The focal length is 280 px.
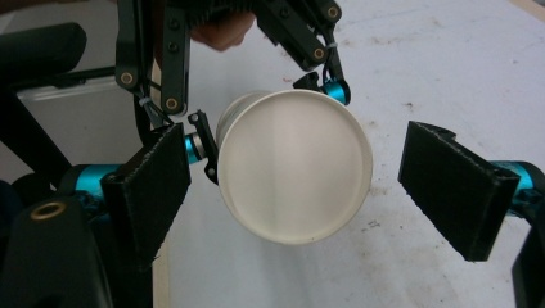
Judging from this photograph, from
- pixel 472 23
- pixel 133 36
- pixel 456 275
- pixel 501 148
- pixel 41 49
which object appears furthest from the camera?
pixel 472 23

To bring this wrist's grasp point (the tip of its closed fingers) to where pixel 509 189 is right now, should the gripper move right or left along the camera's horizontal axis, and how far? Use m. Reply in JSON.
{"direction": "right", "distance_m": 0.045}

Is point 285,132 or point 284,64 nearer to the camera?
point 285,132

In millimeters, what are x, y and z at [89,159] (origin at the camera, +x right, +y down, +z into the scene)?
(-680, 23, 1033)

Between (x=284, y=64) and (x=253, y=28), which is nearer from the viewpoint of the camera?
(x=284, y=64)

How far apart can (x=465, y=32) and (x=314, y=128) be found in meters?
0.391

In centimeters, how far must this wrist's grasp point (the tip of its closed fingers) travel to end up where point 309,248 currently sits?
12.2

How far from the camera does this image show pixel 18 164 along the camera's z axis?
1.045 metres

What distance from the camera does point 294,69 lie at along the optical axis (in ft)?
1.112

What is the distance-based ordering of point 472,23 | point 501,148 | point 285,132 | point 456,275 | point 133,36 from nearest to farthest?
point 285,132, point 133,36, point 456,275, point 501,148, point 472,23

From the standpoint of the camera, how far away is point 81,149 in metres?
1.064

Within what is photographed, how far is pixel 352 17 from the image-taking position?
1.320 ft

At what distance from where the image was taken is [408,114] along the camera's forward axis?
287 millimetres

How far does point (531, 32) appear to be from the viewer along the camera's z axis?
0.359 meters

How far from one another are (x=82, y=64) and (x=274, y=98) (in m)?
1.601

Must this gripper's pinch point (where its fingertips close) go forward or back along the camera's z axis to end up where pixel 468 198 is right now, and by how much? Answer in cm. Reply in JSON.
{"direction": "back", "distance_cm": 4.3}

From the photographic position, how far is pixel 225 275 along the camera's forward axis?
0.674 ft

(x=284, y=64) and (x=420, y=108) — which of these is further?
(x=284, y=64)

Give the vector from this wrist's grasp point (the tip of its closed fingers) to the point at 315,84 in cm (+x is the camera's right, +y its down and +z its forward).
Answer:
(1.3, -4.2, 2.9)

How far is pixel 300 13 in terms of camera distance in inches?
5.59

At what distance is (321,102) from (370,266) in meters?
0.158

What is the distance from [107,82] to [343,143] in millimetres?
1452

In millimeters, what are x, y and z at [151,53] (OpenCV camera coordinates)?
(-58, -48, 134)

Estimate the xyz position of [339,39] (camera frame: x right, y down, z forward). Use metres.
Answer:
(0.090, -0.153, 0.372)

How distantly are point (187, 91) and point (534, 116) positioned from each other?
336 millimetres

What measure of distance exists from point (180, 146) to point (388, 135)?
229mm

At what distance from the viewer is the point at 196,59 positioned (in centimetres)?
36.4
